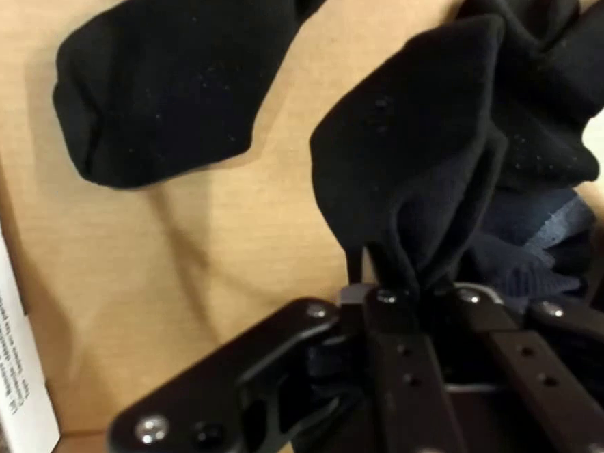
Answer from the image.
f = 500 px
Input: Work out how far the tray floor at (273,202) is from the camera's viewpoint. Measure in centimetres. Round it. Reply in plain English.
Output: The tray floor at (273,202) sits 25 cm from the camera.
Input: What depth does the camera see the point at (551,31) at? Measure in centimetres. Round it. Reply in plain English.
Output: Along the camera's viewing axis, the point at (551,31) is 21 cm out.
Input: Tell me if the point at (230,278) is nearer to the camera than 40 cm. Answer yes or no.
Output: yes
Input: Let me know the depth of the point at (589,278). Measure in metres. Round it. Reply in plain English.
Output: Seen from the camera, the point at (589,278) lies at a depth of 0.26 m.
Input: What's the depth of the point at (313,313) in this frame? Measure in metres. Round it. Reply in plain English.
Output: The z-distance from the camera to the point at (313,313) is 0.12 m.
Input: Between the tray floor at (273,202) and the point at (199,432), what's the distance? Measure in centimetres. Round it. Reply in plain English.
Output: The estimated distance from the point at (199,432) to the tray floor at (273,202) is 17 cm.
